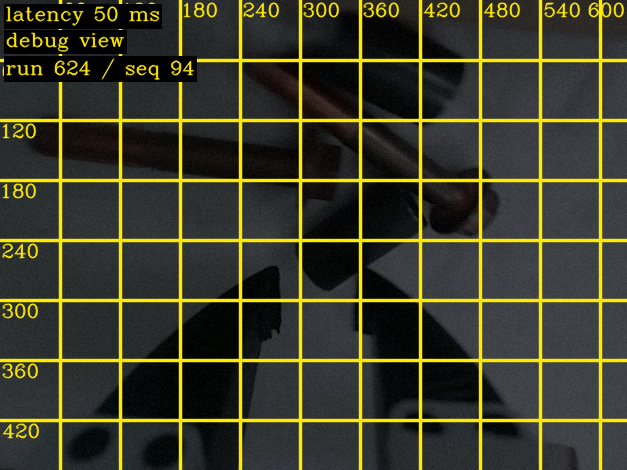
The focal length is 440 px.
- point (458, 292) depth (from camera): 0.150 metres
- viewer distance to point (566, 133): 0.120 metres
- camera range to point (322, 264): 0.122 metres
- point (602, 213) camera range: 0.137 metres
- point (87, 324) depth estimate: 0.137 metres
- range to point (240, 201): 0.120 metres
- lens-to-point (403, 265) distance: 0.140 metres
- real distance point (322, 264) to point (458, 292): 0.055 metres
